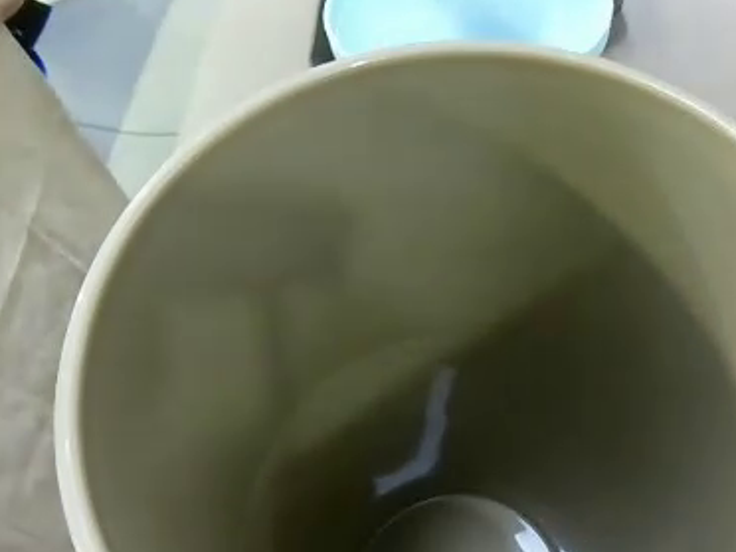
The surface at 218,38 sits 76.5 cm from the camera.
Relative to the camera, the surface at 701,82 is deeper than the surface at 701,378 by 39.6 cm.
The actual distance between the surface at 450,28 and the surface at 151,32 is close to 277.0 cm.
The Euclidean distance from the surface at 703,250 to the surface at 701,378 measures 2.7 cm.
